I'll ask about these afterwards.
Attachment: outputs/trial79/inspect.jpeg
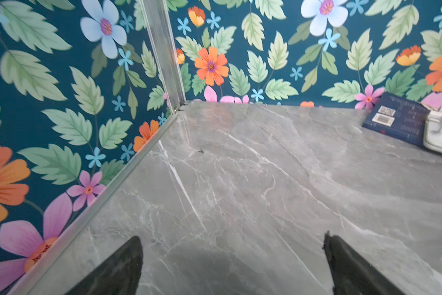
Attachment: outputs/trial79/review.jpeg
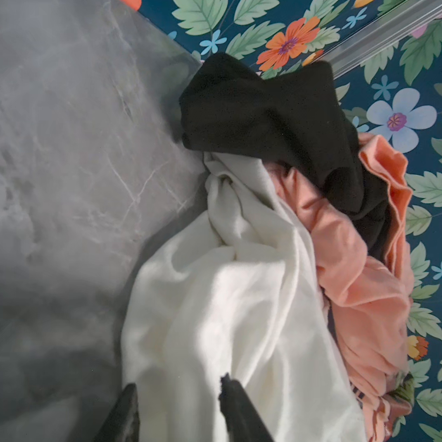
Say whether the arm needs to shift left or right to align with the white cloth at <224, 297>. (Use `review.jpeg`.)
Right.

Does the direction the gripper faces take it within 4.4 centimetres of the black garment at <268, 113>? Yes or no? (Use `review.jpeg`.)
No.

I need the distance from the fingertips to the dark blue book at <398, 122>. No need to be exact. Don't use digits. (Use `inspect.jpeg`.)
Thirty-nine centimetres.

